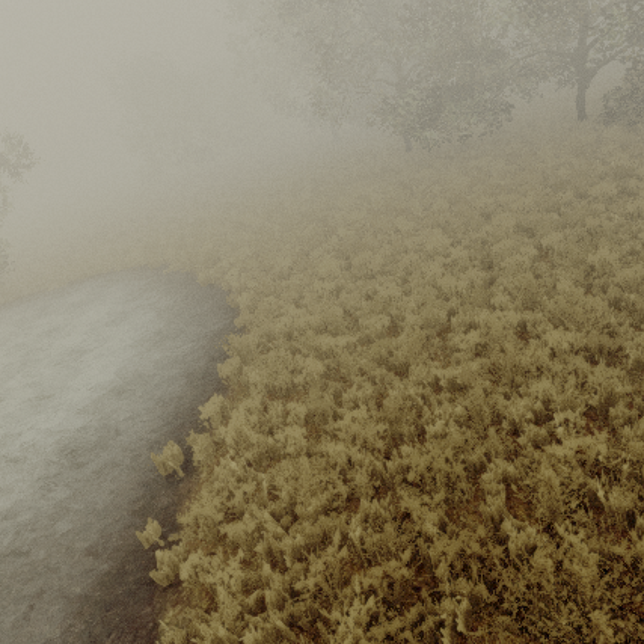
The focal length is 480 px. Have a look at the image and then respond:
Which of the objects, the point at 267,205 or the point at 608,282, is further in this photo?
the point at 267,205

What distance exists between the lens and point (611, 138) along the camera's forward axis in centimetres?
1851

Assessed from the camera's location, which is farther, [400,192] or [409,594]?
[400,192]

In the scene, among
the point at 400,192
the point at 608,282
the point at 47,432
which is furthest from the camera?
the point at 400,192

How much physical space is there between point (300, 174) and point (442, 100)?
10.8 metres

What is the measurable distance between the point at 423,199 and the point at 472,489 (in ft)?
42.7

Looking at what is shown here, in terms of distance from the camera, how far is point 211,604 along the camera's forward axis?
18.1ft

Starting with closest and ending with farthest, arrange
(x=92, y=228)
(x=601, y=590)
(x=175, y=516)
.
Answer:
(x=601, y=590)
(x=175, y=516)
(x=92, y=228)

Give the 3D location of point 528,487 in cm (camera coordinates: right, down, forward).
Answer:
(228, 181, 575)

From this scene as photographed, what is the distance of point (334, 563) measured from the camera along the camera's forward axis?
5.11 m

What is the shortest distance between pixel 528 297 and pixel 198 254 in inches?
479

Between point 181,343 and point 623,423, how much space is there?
9.23 metres

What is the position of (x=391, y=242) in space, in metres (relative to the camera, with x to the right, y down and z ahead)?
(2.06, -2.46, 14.50)

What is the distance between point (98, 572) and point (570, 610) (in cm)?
527

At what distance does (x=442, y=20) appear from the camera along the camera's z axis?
67.9 ft

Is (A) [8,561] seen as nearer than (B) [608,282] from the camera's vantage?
Yes

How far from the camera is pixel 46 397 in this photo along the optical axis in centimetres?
1123

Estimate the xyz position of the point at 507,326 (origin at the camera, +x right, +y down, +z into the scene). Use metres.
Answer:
(2.97, 0.03, 8.04)
